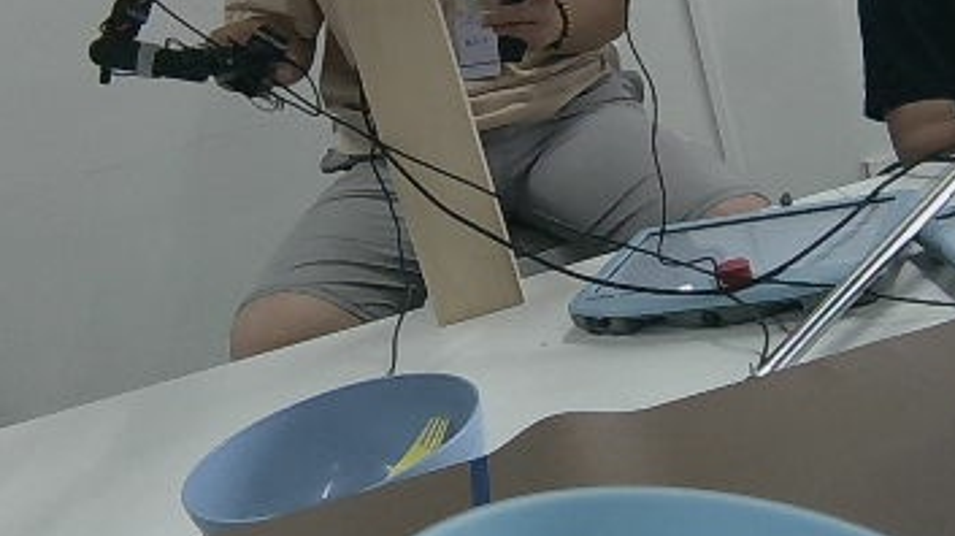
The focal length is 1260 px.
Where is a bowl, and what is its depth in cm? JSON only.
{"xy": [328, 448], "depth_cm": 87.6}
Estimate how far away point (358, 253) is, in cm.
150.6
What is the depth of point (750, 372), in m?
0.976
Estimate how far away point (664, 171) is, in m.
1.503
